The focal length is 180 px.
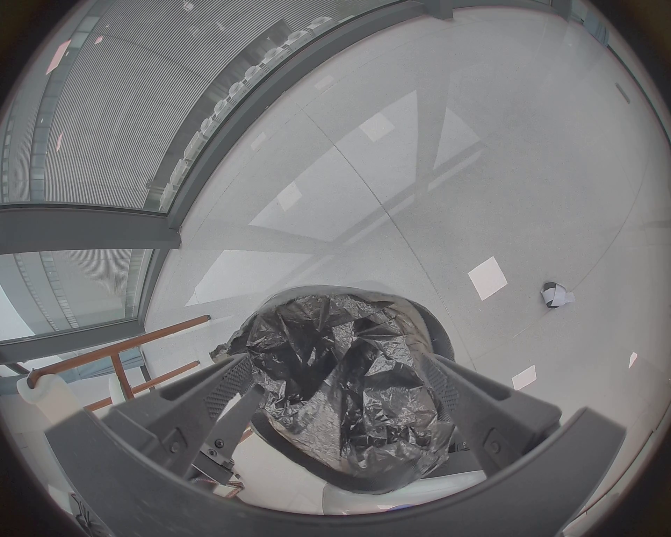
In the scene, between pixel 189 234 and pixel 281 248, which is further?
pixel 189 234

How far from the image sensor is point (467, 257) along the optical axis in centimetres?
29.5

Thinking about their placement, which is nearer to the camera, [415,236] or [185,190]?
[415,236]

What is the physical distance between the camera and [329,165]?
1.295 feet

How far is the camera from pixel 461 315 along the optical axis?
30.3 cm

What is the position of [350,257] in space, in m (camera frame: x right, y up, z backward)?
(0.034, 0.026, -0.390)

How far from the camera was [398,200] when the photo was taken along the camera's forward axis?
341 mm

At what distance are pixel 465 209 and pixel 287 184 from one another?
41.8 centimetres

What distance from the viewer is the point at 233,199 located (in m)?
0.527

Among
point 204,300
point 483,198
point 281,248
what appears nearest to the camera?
point 483,198

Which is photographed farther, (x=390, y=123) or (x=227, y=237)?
(x=227, y=237)

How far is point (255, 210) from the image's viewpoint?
49.0cm

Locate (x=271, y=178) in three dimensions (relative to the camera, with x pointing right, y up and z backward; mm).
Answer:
(-179, 255, -463)

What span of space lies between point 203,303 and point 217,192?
443 millimetres

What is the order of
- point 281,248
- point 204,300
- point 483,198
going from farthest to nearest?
point 204,300
point 281,248
point 483,198

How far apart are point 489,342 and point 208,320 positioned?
88.8cm

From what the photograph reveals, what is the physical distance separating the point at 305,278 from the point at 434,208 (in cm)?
32.3

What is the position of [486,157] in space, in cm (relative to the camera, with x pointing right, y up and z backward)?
(30.6, 22.4, -26.0)

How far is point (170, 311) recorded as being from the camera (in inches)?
31.66

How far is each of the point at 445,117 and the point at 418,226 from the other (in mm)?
260

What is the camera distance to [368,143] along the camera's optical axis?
1.163 feet

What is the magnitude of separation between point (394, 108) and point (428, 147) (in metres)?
0.133

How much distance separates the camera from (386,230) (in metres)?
0.355
